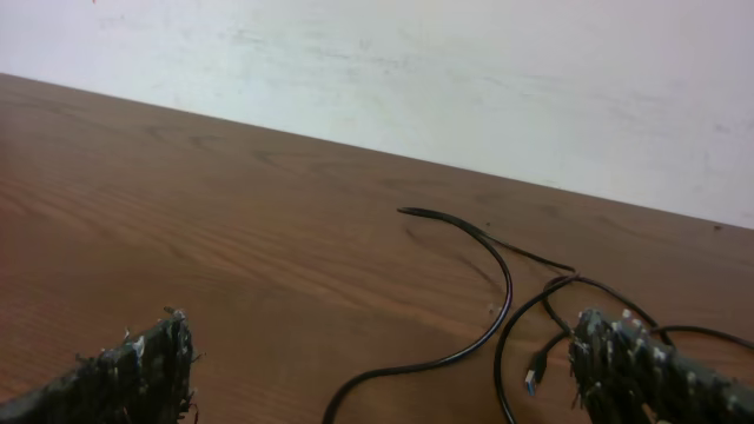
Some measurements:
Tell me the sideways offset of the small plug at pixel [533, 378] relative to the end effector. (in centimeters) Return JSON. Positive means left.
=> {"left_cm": -11.9}
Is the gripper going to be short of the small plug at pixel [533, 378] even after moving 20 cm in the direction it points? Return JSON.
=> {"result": false}
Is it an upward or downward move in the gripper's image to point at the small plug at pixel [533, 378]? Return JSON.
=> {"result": "down"}
